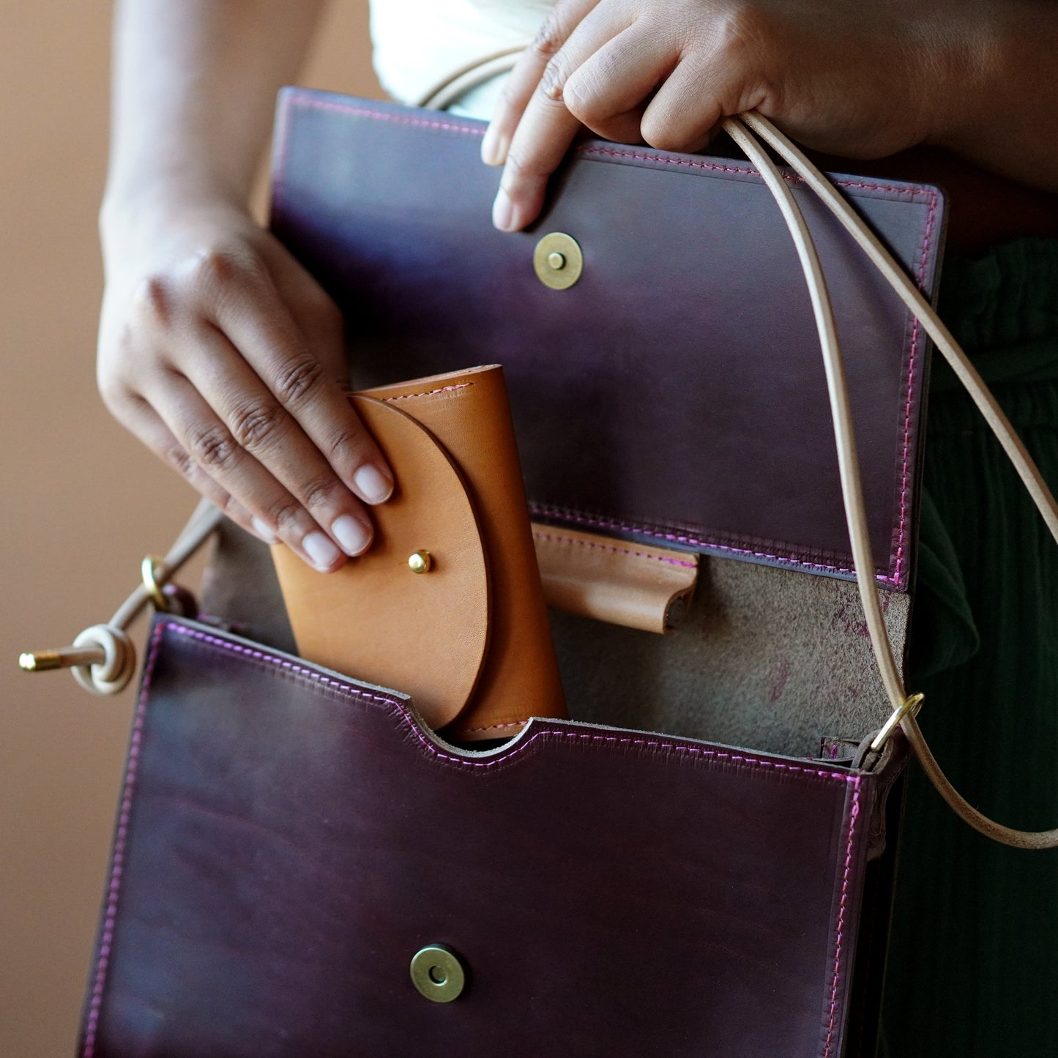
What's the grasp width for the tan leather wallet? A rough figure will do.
0.09 metres
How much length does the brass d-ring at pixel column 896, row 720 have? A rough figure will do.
0.02 metres
